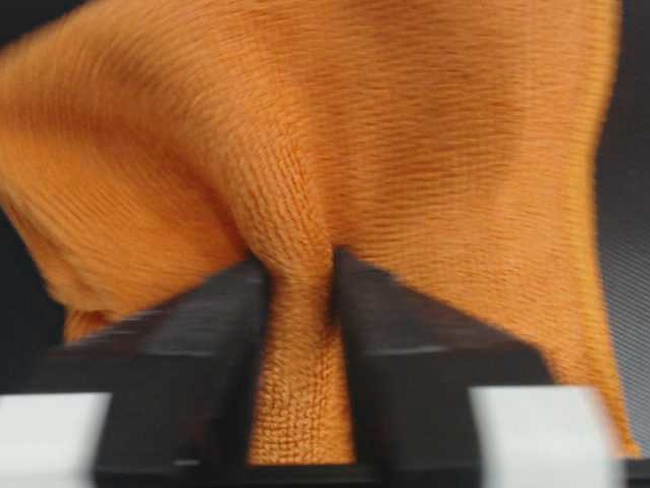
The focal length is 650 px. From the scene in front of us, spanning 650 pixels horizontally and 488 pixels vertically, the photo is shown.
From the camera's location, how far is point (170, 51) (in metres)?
0.134

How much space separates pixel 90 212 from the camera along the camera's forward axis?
0.150m

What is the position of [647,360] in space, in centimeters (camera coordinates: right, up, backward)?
(7.6, -2.7, -15.3)

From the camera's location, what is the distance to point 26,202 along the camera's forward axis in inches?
5.82

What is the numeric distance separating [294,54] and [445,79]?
33 millimetres

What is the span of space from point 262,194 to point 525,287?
2.63 inches

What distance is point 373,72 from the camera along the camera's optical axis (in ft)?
0.467

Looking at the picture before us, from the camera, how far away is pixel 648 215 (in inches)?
5.73

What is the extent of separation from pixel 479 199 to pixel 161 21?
0.080 metres

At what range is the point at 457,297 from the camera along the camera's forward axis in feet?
0.501

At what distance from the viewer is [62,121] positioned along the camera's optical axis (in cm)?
14.6

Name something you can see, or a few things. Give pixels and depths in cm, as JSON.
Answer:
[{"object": "orange towel", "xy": [407, 153], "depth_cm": 14.6}]

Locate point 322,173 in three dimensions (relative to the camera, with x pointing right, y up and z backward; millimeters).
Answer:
(-1, 16, -147)

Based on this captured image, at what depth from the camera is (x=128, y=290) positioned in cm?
14.9
